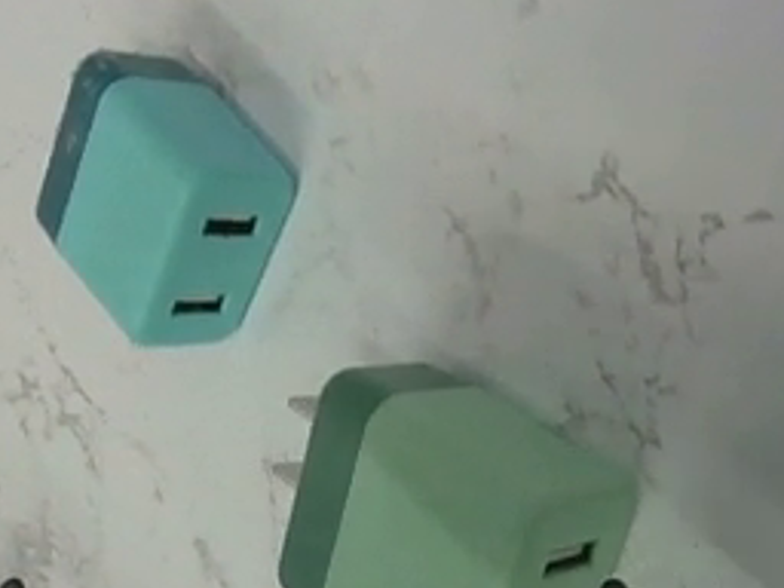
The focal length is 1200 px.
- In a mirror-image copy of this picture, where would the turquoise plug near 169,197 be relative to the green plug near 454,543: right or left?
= right
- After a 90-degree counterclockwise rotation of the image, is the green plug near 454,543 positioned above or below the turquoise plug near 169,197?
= above
